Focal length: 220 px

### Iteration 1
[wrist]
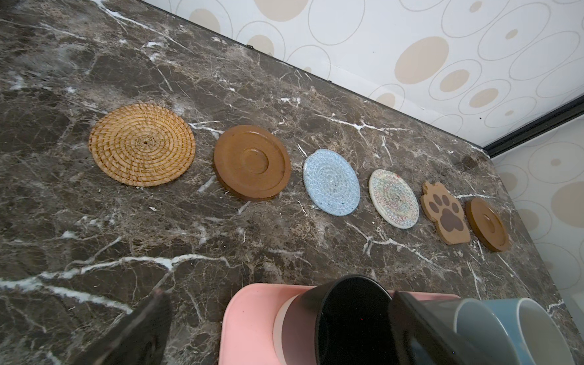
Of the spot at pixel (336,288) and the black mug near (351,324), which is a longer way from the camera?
the black mug near (351,324)


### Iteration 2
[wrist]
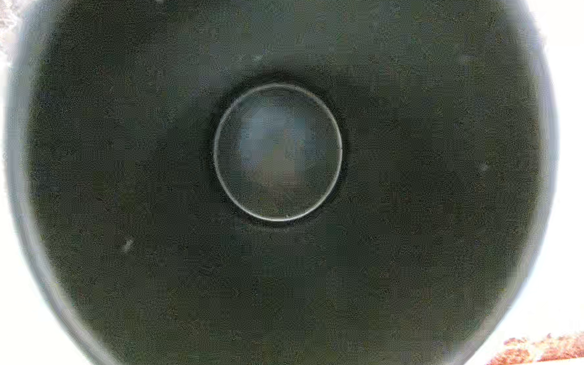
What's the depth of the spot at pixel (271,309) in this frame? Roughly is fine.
around 8 centimeters

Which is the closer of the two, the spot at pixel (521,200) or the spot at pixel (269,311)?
the spot at pixel (521,200)

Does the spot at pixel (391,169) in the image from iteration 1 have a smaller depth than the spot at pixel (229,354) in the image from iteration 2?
no

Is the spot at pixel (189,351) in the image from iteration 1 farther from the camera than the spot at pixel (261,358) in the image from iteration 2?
yes

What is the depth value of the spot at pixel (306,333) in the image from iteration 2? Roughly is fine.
around 7 centimeters

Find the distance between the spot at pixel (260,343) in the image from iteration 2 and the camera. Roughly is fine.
around 7 centimeters

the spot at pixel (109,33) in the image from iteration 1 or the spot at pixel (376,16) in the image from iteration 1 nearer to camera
the spot at pixel (109,33) in the image from iteration 1

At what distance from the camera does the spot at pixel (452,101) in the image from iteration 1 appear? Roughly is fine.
around 60 centimeters

